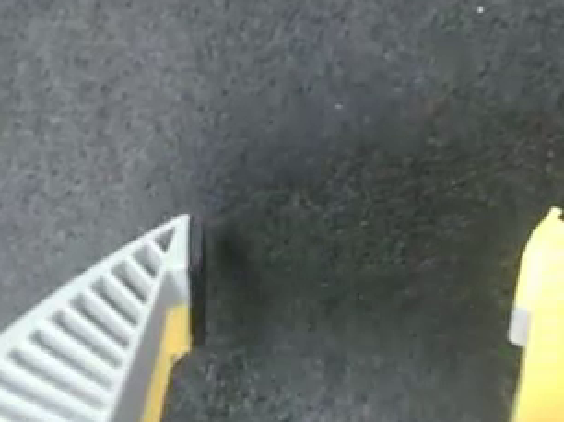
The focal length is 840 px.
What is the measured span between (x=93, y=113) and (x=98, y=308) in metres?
0.037

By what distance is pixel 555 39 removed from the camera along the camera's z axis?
12.2 centimetres

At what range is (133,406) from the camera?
0.310ft

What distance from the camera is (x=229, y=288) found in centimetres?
13.4

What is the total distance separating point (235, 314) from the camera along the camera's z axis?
13.5cm

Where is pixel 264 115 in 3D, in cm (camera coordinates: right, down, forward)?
(-0.3, -1.4, 12.6)

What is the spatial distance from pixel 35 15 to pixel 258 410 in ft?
0.235

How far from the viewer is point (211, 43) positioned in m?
0.123

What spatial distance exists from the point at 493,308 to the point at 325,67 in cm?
4.6

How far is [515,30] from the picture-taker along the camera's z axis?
0.122 m

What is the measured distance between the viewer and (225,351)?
0.450 ft

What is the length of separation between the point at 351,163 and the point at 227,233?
0.022m

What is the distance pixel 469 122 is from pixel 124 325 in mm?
59

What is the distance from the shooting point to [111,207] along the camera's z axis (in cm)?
13.1

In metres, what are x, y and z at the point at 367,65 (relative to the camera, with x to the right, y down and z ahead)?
(0.013, -0.022, 0.124)

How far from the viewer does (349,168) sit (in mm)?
128

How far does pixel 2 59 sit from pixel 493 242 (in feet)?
0.263

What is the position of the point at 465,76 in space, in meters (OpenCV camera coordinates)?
(0.027, -0.020, 0.124)
